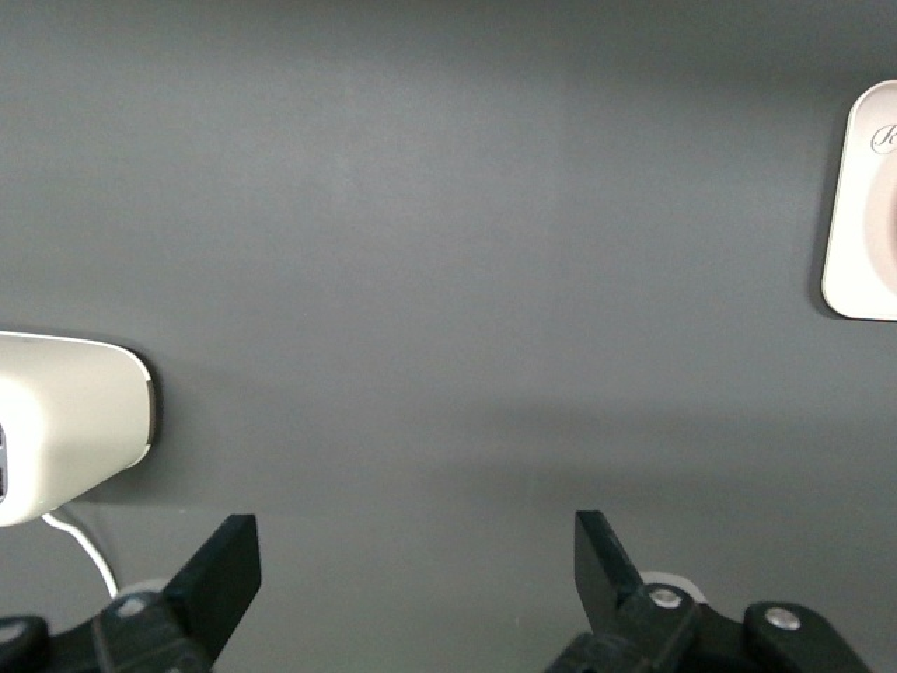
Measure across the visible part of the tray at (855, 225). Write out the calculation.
Real span ≈ 20.8 cm
Edge pixels: (858, 98), (858, 318)
Span in the image = 318 - 98 = 220 px
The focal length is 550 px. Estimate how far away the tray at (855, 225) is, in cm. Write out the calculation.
Depth = focal length × real span / span in the image = 550 × 20.8 / 220 = 52.0 cm
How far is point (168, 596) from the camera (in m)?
0.115
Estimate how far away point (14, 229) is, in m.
0.554
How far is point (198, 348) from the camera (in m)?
0.566
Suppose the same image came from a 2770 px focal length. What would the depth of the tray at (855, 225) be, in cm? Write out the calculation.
Depth = focal length × real span / span in the image = 2770 × 20.8 / 220 = 261.9 cm
